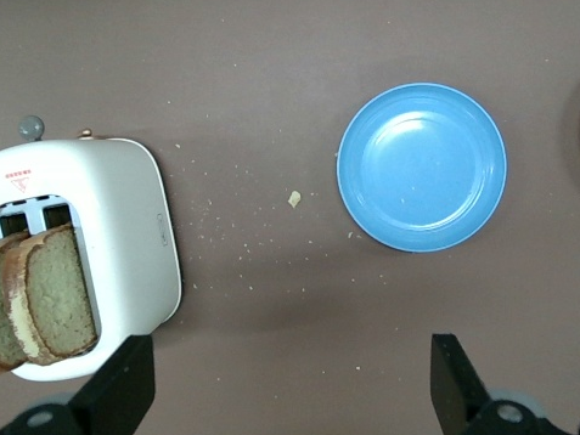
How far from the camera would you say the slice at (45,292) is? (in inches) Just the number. 15.1
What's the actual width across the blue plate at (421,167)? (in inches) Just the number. 7.8
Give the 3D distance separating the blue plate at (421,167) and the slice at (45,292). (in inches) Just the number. 16.0
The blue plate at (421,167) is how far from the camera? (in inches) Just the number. 22.4
